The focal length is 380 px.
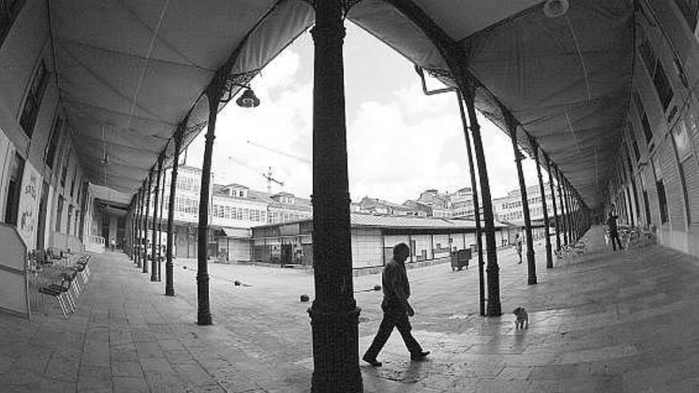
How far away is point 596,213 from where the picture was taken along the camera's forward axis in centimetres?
4638

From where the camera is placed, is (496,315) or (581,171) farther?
(581,171)

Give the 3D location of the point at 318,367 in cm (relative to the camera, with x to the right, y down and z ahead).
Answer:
(-28, 152, 337)

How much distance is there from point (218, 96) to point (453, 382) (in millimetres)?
7033

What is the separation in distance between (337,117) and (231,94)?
600cm

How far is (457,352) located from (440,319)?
2.53 meters

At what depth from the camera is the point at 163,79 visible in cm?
866

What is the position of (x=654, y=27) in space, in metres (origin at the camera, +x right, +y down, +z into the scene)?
(5.50, -3.06, 6.84)

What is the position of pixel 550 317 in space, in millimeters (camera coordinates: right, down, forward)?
(3346, 2006, 6293)

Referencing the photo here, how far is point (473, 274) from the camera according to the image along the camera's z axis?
16125 mm

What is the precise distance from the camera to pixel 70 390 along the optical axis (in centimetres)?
367

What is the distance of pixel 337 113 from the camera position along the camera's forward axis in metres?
3.67

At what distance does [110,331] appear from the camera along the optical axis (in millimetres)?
6234

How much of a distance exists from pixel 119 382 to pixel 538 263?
1688 centimetres

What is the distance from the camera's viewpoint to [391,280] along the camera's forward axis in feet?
15.6

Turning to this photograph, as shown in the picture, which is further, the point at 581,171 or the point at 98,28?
the point at 581,171

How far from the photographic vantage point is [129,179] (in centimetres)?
2272

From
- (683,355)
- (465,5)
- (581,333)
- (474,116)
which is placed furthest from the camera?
(474,116)

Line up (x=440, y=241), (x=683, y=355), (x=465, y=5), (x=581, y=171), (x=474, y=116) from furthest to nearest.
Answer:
(x=440, y=241) → (x=581, y=171) → (x=474, y=116) → (x=465, y=5) → (x=683, y=355)

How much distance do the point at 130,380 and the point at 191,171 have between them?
56.0 metres

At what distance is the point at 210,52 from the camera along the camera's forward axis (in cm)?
750

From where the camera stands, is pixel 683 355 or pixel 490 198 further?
pixel 490 198

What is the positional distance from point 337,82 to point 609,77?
352 inches
